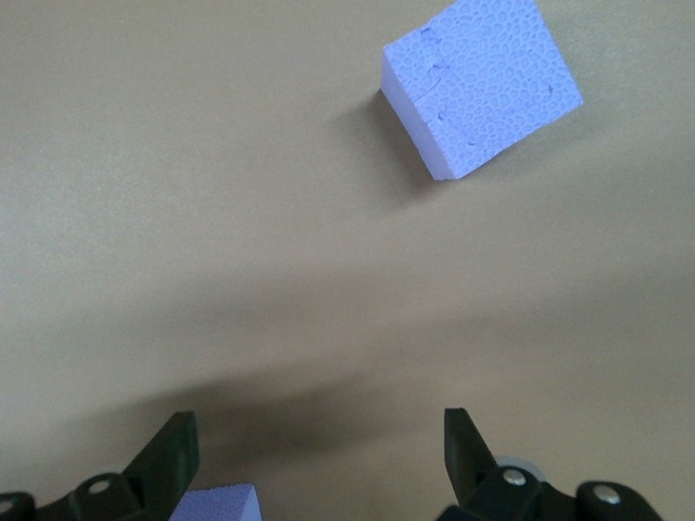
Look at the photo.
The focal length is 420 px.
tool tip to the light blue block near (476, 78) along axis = 0.9 cm
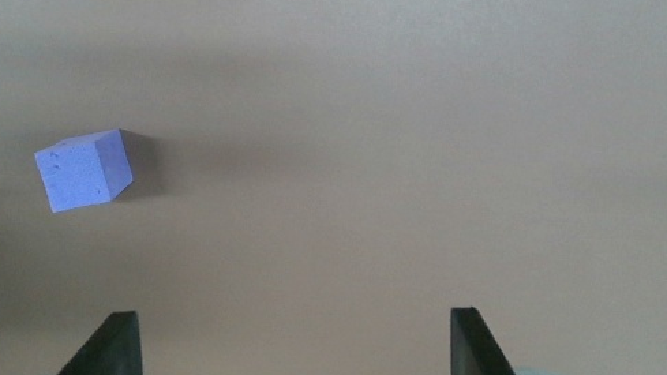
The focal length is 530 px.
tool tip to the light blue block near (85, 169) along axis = 33.0 cm
